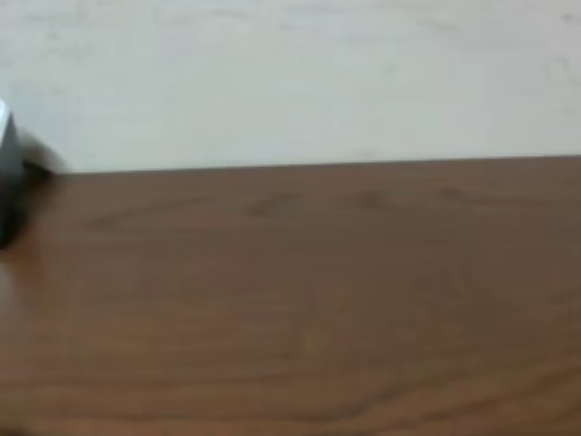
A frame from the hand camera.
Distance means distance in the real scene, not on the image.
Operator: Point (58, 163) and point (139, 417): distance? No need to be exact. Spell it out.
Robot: thirty-six centimetres
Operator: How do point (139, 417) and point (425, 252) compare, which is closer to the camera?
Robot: point (139, 417)
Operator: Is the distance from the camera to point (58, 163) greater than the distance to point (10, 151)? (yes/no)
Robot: yes
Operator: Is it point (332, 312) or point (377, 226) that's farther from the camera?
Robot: point (377, 226)
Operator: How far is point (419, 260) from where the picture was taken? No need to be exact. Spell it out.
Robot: forty-six centimetres
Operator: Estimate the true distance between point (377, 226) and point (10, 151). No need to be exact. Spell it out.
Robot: thirty-one centimetres
